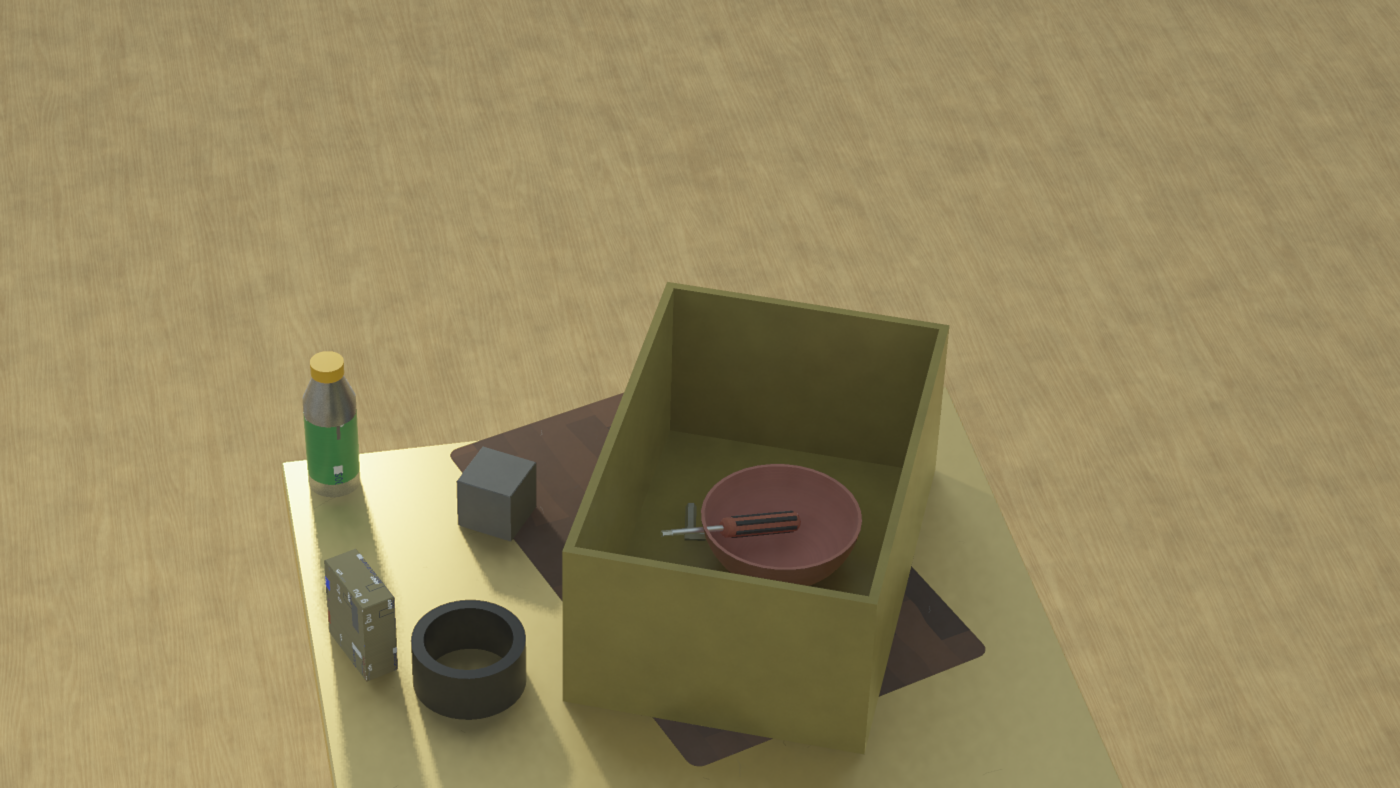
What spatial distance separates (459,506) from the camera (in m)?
2.714

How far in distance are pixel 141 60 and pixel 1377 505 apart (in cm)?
209.1

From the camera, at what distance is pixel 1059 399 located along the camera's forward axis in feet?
13.890

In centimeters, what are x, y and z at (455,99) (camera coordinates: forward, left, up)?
(478.9, 38.8, 46.8)

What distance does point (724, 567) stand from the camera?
2.691 m

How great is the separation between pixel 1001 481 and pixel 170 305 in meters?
1.226

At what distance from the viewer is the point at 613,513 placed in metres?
2.611

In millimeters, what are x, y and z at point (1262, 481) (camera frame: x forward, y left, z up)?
(4106, -766, -119)

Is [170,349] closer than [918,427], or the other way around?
[918,427]

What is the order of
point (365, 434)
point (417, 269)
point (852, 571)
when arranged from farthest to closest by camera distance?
1. point (417, 269)
2. point (365, 434)
3. point (852, 571)

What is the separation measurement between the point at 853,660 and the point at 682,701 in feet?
0.532

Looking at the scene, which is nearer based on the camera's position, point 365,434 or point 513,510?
point 513,510

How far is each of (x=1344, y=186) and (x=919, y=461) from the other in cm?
224.2

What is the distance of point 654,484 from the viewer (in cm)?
277.8

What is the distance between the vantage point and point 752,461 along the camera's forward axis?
280.7 cm

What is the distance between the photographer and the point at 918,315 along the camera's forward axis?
4.377 meters

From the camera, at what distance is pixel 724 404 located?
110.47 inches

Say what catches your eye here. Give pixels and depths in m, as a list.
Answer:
- bowl [784,551]: 2.704 m
